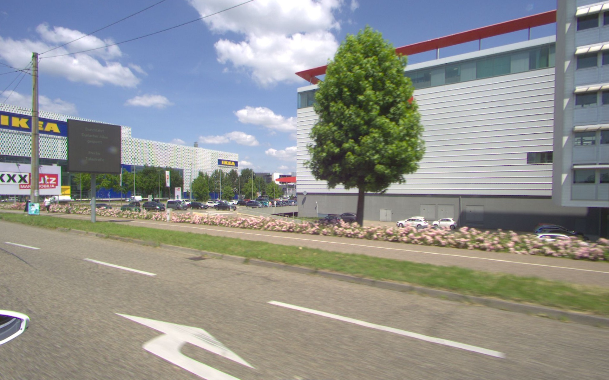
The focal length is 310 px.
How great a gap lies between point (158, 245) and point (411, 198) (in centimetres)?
4934

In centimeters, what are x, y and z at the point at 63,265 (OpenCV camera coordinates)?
(-534, 150, 690)

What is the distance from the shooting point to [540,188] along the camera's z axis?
4378cm

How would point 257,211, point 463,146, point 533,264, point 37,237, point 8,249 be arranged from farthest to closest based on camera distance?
point 257,211
point 463,146
point 37,237
point 8,249
point 533,264

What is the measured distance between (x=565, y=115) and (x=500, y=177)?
59.9ft

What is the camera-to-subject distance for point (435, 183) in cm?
5132

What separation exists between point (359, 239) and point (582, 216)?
4610 centimetres

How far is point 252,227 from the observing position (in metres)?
15.4

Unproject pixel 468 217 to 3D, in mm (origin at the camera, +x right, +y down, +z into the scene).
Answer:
(25607, 3320, 48914)

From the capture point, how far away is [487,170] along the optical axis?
155 ft

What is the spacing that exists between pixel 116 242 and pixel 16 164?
155ft

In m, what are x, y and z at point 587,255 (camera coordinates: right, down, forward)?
(6.91, 1.40, 7.60)

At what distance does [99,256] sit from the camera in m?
8.05

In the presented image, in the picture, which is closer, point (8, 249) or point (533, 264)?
point (533, 264)

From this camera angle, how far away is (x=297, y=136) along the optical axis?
66120 mm

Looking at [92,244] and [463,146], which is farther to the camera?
[463,146]

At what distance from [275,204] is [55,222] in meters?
48.4

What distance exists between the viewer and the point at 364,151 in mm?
11281

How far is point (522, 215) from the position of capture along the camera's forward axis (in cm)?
4505

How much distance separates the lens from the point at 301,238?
11.6 metres

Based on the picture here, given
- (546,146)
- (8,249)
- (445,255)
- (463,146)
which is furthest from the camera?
(463,146)

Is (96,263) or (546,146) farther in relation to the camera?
(546,146)

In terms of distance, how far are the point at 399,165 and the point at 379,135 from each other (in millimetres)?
1723
